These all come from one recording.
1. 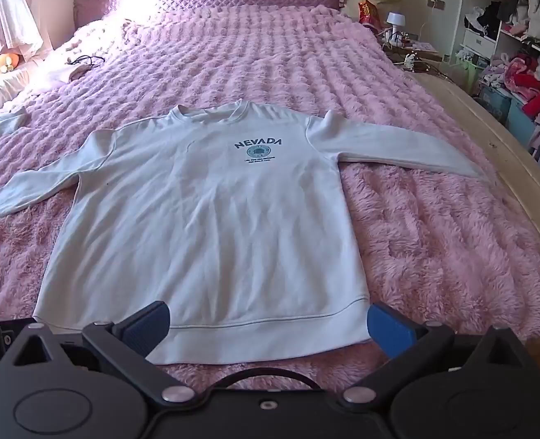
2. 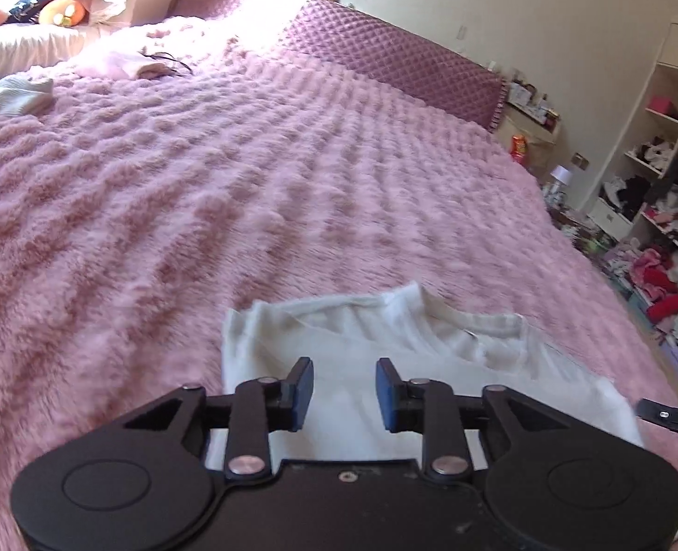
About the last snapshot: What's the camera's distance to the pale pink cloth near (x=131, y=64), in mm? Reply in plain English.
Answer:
Close to 678 millimetres.
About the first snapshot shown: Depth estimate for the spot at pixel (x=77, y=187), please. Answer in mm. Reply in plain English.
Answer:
Maybe 477 millimetres.
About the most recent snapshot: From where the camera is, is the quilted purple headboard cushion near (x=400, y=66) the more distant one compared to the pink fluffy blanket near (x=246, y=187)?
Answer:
yep
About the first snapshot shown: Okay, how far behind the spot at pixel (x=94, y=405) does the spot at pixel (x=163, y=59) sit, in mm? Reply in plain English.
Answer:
It's 1067 millimetres deeper.
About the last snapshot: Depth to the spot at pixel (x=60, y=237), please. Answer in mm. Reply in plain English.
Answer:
The depth is 219 millimetres.
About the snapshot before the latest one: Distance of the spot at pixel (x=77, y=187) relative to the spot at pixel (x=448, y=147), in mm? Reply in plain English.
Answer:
Around 759 millimetres.
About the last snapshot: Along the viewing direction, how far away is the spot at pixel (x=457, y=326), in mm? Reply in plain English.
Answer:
It's about 350 millimetres away.
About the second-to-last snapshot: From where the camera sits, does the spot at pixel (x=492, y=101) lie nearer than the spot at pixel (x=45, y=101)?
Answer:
nope
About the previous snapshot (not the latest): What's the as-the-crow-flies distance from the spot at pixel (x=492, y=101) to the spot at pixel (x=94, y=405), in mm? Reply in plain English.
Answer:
It comes to 2616 millimetres.
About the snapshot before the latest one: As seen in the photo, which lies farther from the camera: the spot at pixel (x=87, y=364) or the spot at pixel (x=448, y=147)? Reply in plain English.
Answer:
Farther: the spot at pixel (x=448, y=147)
